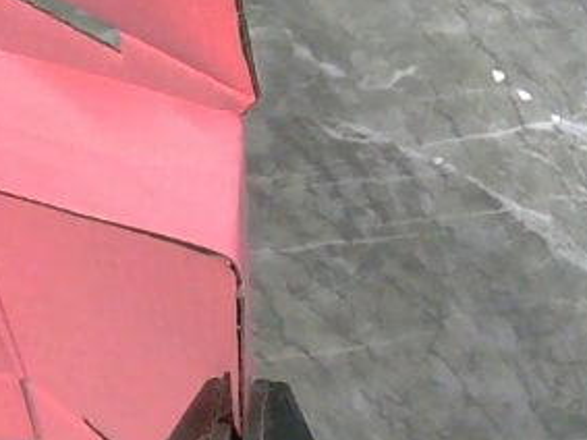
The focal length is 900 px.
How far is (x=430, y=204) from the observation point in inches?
11.72

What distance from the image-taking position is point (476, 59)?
306mm

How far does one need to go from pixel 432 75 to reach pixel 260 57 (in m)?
0.057

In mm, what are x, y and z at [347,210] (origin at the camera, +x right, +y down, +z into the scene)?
(17, -3, 295)

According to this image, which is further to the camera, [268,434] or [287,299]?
[287,299]

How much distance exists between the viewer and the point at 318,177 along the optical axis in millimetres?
295

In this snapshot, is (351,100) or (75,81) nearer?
(75,81)

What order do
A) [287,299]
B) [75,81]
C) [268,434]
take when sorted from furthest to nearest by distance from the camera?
1. [287,299]
2. [75,81]
3. [268,434]

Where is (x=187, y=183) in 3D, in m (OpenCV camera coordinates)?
(-0.015, -0.005, 0.124)

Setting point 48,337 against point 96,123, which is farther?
point 48,337

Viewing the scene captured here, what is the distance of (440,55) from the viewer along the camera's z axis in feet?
1.000

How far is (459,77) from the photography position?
304 millimetres

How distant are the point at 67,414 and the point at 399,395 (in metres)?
0.116

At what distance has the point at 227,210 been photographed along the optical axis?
0.402ft

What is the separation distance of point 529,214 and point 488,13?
0.227 ft

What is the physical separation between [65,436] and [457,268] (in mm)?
137

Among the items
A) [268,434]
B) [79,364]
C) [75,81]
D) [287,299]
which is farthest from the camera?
[287,299]

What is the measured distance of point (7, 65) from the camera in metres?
0.134

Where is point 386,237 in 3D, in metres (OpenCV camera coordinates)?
(0.030, 0.006, 0.295)

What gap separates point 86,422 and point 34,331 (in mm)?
30

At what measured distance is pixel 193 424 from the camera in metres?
0.116

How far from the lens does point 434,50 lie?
30.5cm

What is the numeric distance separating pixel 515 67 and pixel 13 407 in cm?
19.4
